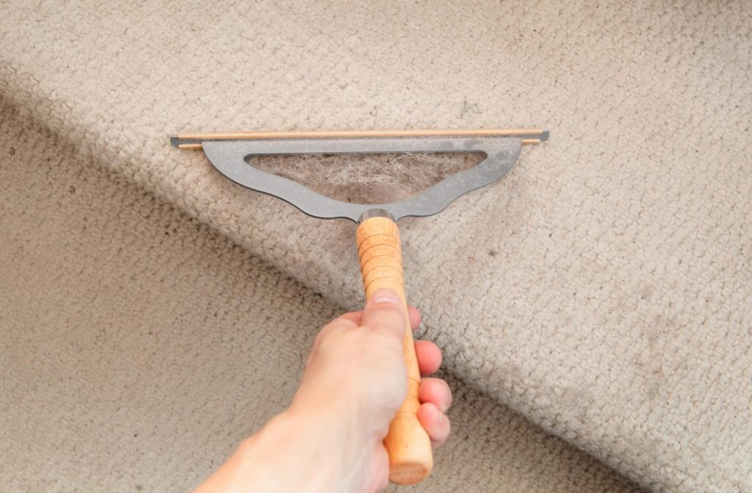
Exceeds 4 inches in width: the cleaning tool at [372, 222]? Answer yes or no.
yes
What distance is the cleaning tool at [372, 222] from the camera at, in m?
Depth: 0.592 metres.
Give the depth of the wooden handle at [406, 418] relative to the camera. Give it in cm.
Its depth is about 55.0 centimetres.
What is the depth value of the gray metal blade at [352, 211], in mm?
Around 604 millimetres.
